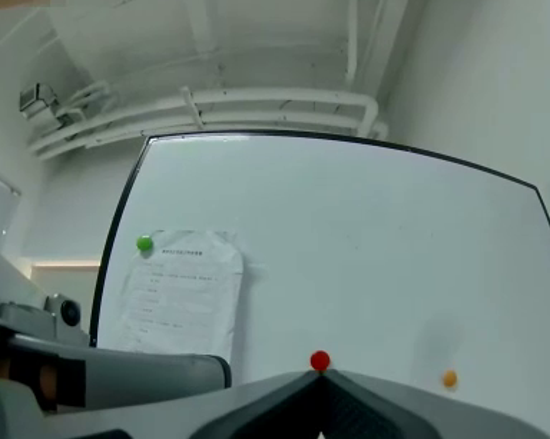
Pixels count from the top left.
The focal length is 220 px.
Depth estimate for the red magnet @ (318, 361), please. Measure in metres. I'd estimate 0.257 metres.
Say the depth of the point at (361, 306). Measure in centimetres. 30.0 centimetres, roughly.
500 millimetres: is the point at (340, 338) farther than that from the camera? Nope
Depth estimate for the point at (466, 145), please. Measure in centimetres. Somewhere near 91.6 centimetres.
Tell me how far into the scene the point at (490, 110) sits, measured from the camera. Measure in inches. About 28.5 inches.
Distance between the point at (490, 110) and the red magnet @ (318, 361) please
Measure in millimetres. The distance is about 1319 millimetres.
